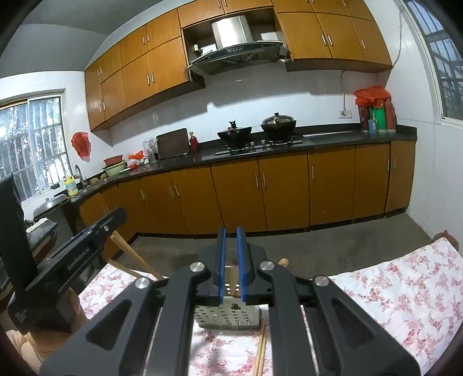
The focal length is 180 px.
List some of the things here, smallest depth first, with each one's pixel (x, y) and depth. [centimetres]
white perforated plastic basket: [233, 314]; 24.6 cm
range hood: [236, 48]; 111.6 cm
black wok with lid: [277, 127]; 136.9 cm
black gas stove: [251, 147]; 143.7 cm
black wok with lid: [234, 137]; 146.6 cm
red bottle: [194, 142]; 190.1 cm
red plastic bag: [139, 155]; 209.0 cm

